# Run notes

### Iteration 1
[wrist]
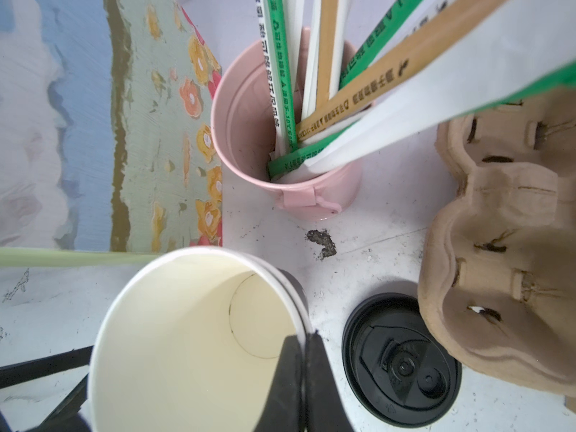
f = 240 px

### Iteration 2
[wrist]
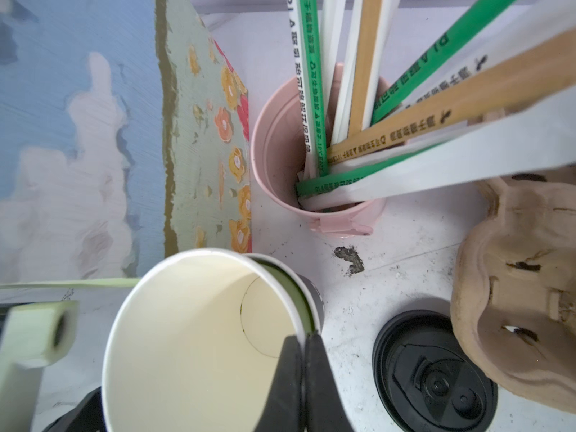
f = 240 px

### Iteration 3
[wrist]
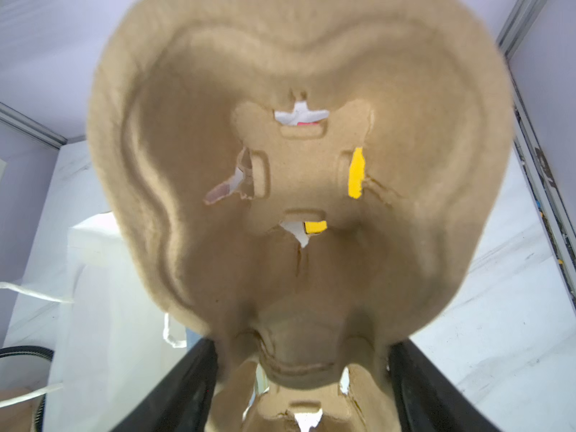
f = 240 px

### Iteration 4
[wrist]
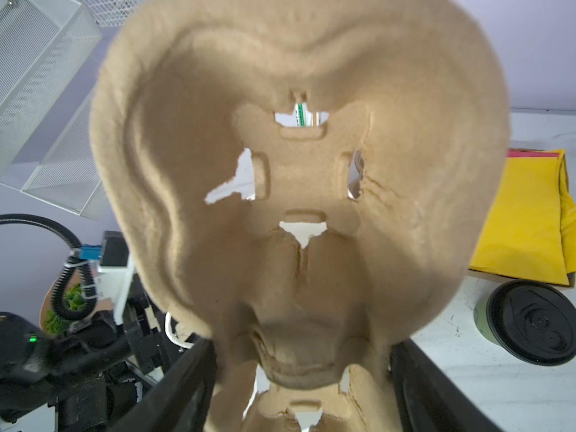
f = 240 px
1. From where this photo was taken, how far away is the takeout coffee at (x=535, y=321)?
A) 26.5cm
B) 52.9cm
A) 26.5cm
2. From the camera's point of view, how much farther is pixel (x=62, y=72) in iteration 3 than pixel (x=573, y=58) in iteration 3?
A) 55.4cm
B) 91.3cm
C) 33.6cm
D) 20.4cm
D) 20.4cm
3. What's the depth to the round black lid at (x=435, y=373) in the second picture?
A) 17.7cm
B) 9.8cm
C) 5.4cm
A) 17.7cm
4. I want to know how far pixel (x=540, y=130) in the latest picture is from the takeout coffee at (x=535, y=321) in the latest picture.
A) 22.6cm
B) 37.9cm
B) 37.9cm
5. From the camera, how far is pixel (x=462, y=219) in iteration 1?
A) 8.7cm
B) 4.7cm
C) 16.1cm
C) 16.1cm
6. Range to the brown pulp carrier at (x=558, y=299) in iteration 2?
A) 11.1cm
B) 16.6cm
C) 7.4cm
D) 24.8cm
B) 16.6cm
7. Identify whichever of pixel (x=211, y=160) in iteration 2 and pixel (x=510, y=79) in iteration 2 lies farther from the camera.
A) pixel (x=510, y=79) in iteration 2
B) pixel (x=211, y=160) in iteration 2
B) pixel (x=211, y=160) in iteration 2
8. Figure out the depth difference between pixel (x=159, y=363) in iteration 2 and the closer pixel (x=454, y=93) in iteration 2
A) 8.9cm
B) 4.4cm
B) 4.4cm
